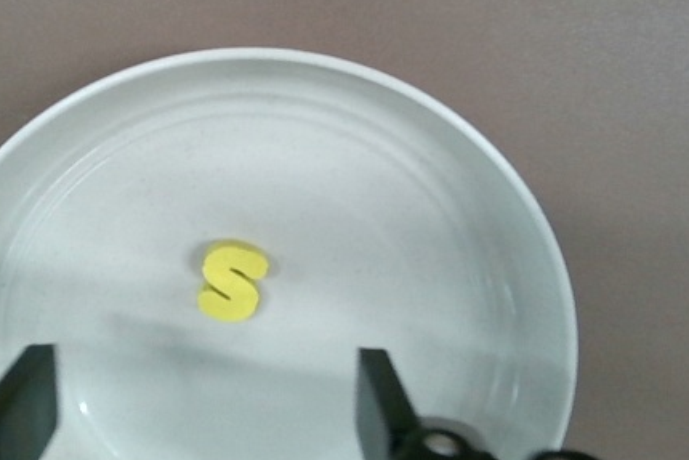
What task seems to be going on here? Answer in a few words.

Picking up or placing a small letter

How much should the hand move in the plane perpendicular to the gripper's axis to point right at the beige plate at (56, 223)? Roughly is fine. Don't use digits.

Five centimetres to the left, three centimetres up.

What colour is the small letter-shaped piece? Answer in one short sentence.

The letter-shaped piece is yellow.

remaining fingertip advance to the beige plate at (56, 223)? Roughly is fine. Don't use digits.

Three centimetres.

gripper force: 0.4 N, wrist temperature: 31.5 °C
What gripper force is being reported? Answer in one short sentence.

The reported gripper force is 0.4 N.

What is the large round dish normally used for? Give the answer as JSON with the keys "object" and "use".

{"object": "plate", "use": "holding and serving food"}

